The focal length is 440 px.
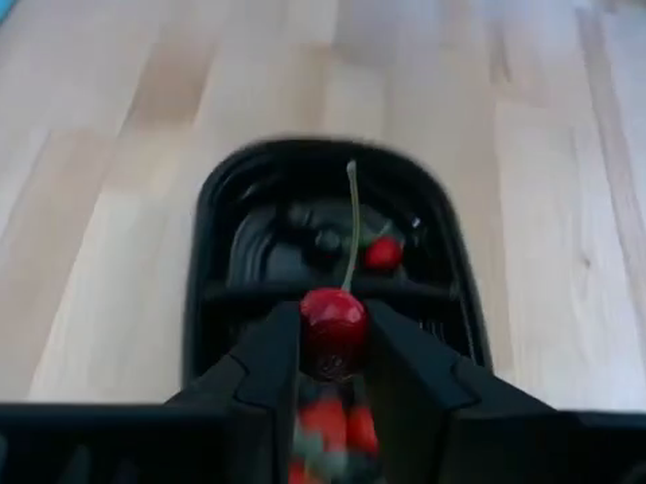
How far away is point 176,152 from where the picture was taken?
0.972 ft

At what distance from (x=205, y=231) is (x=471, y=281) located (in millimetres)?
154

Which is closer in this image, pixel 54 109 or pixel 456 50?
pixel 54 109

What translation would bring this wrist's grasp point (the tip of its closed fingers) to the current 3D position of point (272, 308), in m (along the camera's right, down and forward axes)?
(-0.030, 0.016, 0.127)

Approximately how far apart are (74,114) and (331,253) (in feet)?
0.666

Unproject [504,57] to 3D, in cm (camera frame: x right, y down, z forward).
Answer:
(16.1, -16.6, 40.2)

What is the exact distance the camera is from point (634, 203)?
0.358 metres

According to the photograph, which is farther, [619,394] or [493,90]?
[493,90]

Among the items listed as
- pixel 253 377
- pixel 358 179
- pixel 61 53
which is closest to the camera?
pixel 253 377

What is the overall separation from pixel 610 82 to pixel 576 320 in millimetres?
244

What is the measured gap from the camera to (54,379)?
221mm

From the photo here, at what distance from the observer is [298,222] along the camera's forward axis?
0.905ft

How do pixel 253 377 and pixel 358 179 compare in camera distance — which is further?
pixel 358 179

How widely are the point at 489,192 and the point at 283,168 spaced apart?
164mm

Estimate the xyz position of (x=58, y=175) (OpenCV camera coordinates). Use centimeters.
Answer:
(-17.2, -4.3, 27.0)

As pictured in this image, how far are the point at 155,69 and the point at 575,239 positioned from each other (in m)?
0.337

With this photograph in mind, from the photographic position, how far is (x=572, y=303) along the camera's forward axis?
30.9cm

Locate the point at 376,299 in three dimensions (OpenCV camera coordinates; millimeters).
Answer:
(29, 32, 247)

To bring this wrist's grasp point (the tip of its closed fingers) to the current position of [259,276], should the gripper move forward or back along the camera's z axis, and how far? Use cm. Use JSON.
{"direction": "forward", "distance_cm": 15.1}

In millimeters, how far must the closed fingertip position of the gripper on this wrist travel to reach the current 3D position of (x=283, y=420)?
44

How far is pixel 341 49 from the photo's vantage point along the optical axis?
1.204 ft

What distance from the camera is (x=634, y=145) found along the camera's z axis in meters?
0.386

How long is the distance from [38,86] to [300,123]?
189mm

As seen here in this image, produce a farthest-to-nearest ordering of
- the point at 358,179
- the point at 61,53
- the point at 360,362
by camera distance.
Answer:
the point at 61,53 > the point at 358,179 > the point at 360,362

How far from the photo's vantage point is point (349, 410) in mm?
226

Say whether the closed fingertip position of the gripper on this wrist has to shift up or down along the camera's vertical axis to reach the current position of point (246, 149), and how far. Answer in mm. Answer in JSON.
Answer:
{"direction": "up", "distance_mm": 74}

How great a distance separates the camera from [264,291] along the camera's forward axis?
9.05 inches
